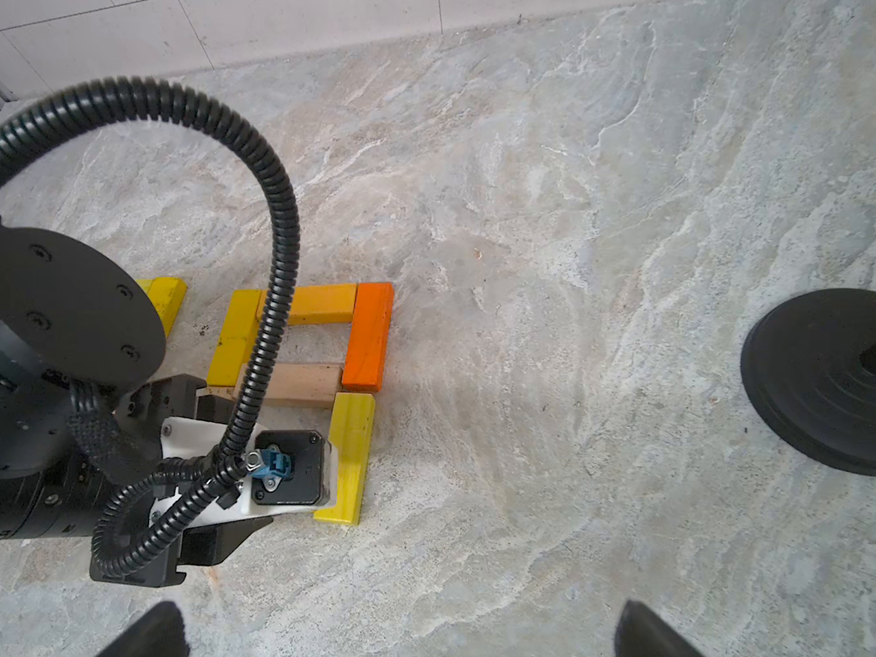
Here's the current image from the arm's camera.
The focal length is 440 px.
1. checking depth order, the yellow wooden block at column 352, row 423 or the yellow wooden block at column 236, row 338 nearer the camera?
The yellow wooden block at column 352, row 423.
